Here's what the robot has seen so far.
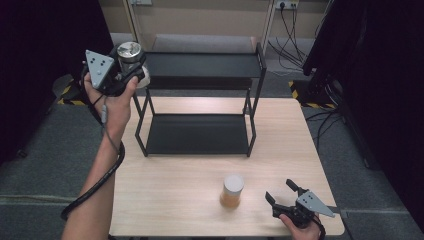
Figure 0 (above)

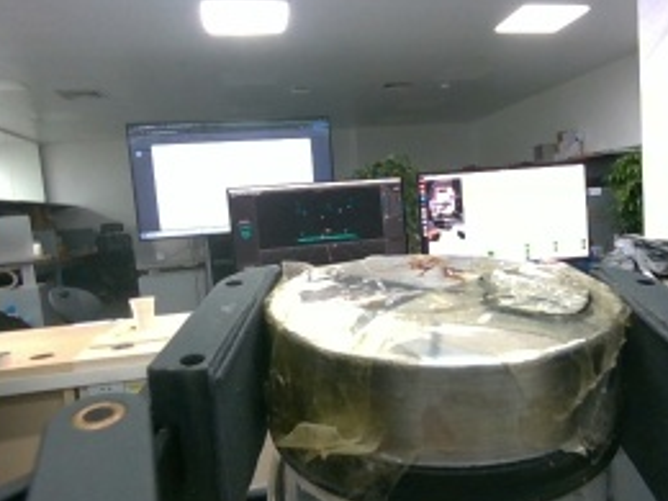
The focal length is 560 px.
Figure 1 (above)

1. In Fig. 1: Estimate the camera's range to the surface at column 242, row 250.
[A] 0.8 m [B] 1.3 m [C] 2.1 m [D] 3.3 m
C
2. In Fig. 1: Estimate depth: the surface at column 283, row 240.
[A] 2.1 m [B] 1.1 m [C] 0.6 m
A
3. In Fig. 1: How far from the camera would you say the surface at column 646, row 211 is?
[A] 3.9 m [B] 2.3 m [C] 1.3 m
B
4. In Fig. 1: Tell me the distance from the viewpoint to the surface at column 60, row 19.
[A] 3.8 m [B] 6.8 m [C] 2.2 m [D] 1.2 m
A
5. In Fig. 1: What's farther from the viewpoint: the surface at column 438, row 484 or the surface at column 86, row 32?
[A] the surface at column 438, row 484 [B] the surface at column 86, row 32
B
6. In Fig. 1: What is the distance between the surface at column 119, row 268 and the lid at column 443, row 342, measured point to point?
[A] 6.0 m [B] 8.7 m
A
